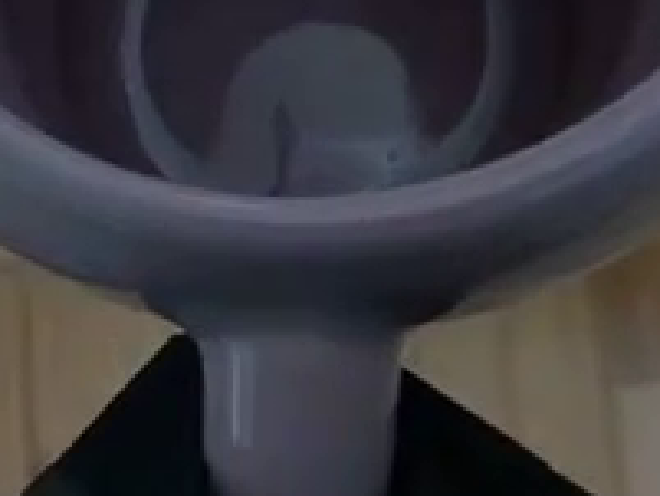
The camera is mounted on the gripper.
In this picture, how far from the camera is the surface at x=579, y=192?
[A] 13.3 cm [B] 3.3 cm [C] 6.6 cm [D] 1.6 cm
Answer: C
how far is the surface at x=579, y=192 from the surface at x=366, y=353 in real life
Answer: 1.8 cm
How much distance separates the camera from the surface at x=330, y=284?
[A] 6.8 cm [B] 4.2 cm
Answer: A
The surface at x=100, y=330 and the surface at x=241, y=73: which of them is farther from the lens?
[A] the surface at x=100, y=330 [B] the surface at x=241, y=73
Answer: A
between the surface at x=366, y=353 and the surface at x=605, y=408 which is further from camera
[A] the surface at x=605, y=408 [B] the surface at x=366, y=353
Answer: A
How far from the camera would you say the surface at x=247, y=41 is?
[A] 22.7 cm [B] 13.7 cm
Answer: B
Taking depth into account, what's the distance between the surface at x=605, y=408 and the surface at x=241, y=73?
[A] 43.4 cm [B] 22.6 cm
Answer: B
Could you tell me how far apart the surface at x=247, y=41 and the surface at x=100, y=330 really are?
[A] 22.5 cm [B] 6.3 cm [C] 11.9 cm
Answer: A
